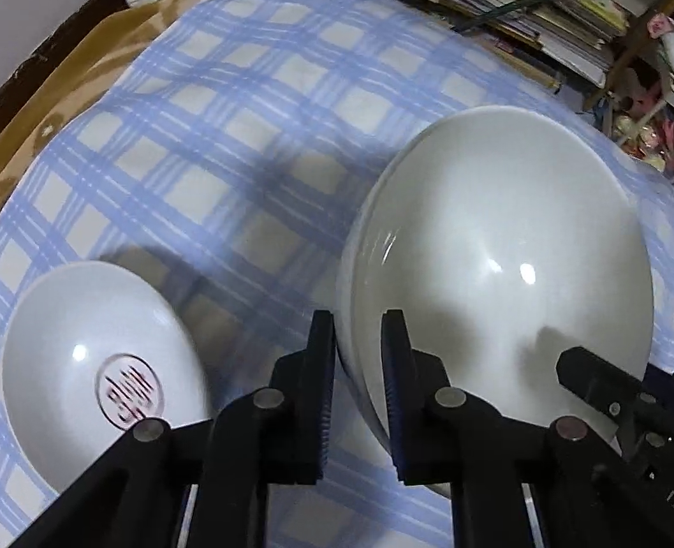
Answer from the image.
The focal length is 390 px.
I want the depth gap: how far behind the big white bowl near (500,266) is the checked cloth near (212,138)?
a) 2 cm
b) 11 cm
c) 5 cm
c) 5 cm

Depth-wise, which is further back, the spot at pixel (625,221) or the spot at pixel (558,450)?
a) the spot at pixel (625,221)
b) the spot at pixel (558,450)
a) the spot at pixel (625,221)

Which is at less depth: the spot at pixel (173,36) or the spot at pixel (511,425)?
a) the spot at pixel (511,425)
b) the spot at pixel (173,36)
a) the spot at pixel (511,425)

